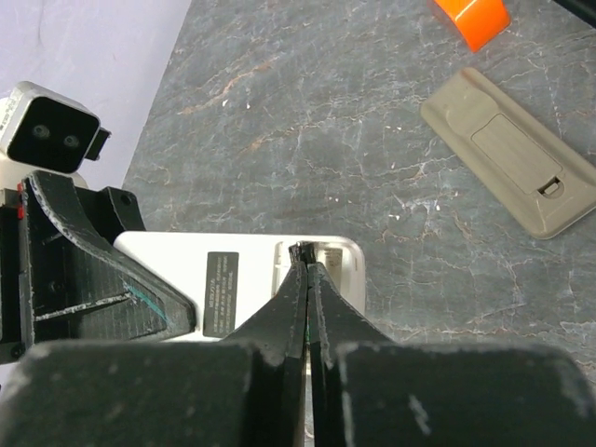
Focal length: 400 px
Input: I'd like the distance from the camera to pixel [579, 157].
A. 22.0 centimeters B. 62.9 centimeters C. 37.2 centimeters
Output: A. 22.0 centimeters
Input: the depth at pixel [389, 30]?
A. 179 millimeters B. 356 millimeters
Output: B. 356 millimeters
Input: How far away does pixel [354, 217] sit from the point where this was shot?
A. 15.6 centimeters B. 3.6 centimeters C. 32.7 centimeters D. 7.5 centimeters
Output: C. 32.7 centimeters
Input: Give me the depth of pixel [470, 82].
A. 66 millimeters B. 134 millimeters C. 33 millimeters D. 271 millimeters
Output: D. 271 millimeters
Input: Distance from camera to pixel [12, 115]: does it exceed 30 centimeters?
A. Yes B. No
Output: B. No
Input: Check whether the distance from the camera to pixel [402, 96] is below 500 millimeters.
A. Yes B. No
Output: A. Yes
